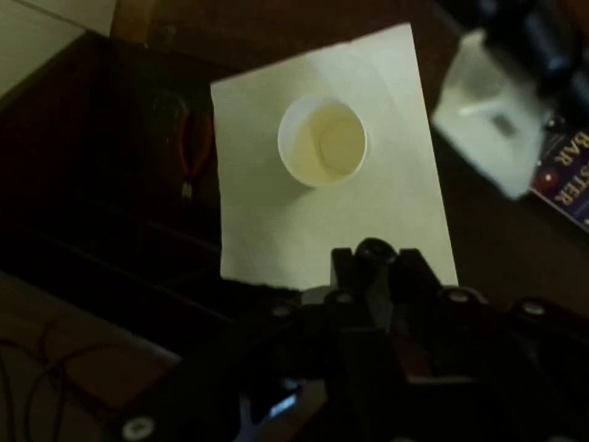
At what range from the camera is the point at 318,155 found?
48.5cm

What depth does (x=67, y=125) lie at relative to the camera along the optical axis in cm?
60.8

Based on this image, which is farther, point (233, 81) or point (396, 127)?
point (233, 81)

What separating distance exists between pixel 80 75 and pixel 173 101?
0.129m

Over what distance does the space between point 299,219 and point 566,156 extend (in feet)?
0.956

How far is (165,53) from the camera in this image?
0.593 meters

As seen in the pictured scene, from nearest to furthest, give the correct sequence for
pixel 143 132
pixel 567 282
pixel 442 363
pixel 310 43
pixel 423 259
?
1. pixel 442 363
2. pixel 423 259
3. pixel 567 282
4. pixel 310 43
5. pixel 143 132

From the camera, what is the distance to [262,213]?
573mm

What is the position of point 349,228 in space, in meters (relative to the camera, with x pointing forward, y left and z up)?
(0.537, -0.066, -0.009)

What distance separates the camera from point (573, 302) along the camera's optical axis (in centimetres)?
46.7

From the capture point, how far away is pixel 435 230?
0.505 metres

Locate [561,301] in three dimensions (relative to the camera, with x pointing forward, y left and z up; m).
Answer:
(0.471, -0.281, -0.084)

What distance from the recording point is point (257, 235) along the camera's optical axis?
0.577m

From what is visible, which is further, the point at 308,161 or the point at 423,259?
the point at 308,161

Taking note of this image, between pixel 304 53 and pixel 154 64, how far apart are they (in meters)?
0.209

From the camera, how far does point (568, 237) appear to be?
46.3 centimetres

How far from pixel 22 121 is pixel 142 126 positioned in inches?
5.54

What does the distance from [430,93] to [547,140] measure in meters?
0.128

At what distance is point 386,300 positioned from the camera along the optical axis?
16.1cm

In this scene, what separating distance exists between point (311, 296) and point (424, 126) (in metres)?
0.401

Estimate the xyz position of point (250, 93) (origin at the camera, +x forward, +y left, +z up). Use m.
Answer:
(0.558, 0.055, 0.158)

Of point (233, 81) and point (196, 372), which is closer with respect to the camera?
point (196, 372)

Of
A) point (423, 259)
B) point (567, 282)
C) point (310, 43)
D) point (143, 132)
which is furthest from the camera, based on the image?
point (143, 132)
